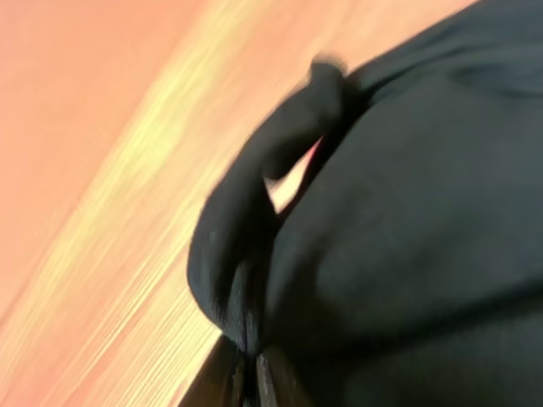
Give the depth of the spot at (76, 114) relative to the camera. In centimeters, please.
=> Close to 45.7 cm.
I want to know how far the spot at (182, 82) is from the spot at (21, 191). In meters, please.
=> Around 0.213 m, point to point.
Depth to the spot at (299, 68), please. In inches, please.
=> I'd say 16.2 in.
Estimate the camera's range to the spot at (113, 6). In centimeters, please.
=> The spot at (113, 6) sits about 41.7 cm away.
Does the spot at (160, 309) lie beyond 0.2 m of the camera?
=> Yes
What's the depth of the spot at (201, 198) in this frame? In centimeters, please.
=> It's 43.8 cm away.
